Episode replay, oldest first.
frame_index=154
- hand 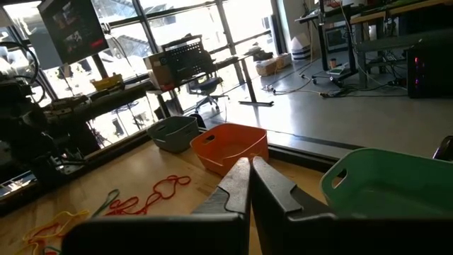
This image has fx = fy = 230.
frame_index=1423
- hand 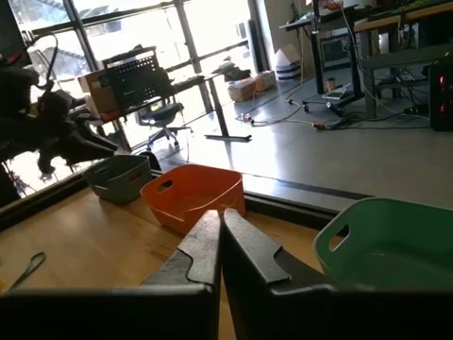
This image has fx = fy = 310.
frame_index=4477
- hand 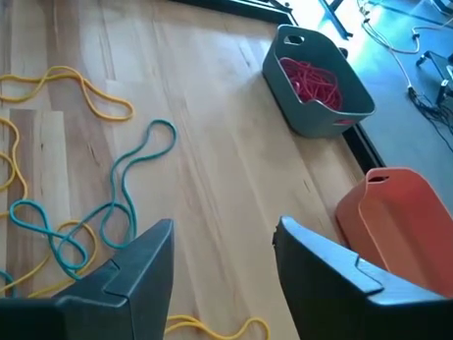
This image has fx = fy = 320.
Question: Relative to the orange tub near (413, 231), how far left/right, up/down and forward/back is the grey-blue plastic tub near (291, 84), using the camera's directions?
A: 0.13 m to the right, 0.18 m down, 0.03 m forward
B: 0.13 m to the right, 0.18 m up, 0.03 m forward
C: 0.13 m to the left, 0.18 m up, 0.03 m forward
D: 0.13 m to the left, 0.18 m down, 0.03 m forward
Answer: C

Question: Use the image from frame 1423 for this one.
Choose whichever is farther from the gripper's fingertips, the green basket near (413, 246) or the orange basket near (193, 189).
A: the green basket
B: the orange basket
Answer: B

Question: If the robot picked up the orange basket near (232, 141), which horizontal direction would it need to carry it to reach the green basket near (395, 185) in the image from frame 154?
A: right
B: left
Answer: A

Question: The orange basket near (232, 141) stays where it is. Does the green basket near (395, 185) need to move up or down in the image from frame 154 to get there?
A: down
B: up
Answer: B

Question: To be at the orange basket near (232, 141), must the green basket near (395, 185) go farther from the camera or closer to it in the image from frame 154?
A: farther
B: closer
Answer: A

